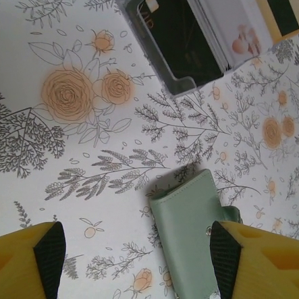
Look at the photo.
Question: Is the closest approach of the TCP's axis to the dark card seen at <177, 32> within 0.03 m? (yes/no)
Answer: No

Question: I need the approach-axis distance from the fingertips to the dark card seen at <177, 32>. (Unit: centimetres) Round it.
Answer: Roughly 16 cm

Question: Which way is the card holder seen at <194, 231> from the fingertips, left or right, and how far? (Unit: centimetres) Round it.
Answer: Right 5 cm

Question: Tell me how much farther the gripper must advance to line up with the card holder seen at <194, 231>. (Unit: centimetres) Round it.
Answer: Roughly 10 cm

